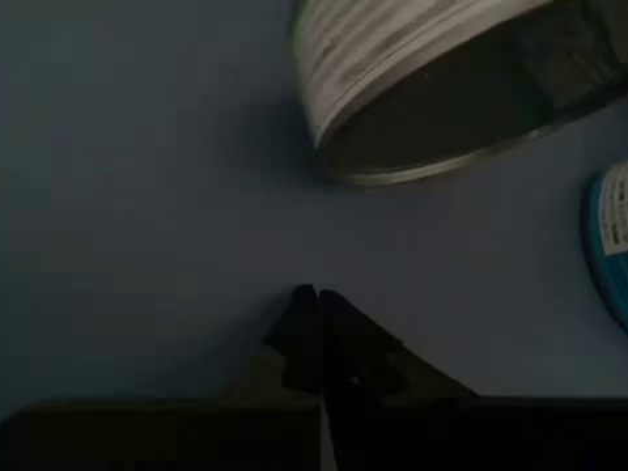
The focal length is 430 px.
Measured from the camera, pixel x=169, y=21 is 0.118 m away.
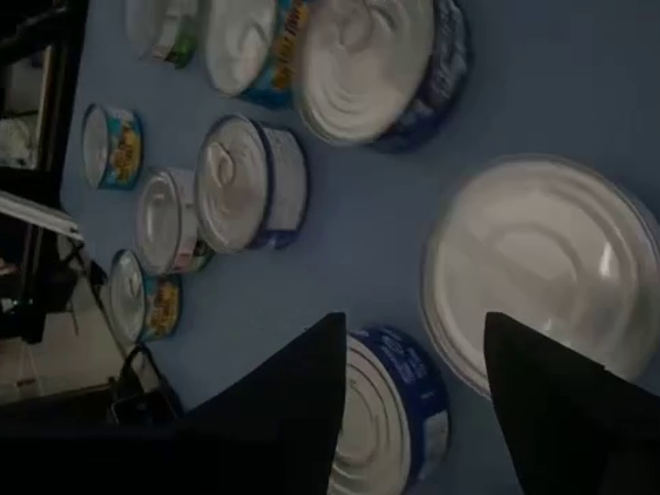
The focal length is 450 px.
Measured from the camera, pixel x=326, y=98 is 0.218 m away.
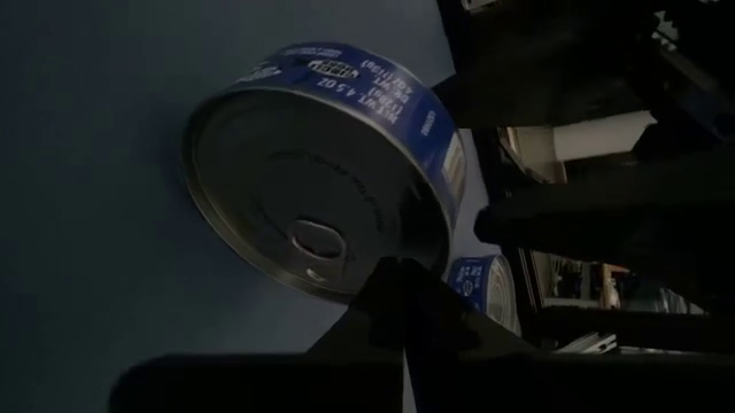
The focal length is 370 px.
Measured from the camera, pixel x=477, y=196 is 0.387 m away.
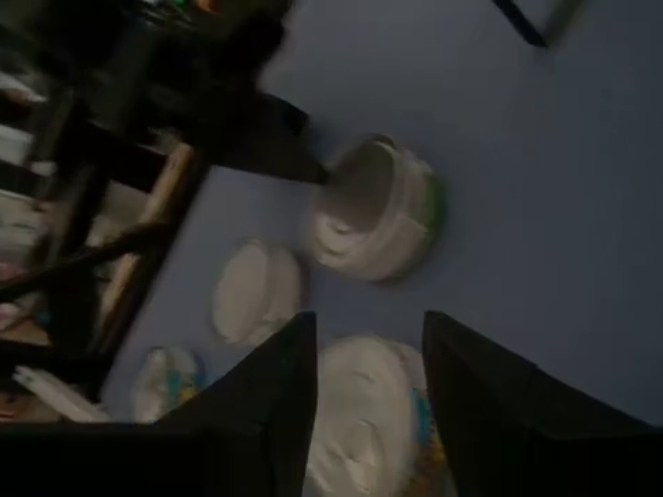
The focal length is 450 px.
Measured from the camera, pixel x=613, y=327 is 0.174 m away.
